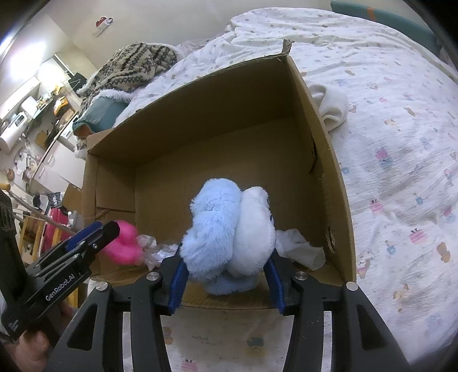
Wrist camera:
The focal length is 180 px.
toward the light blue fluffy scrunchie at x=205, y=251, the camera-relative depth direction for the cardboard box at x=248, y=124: closer
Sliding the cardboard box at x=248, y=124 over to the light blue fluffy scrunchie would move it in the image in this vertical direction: down.
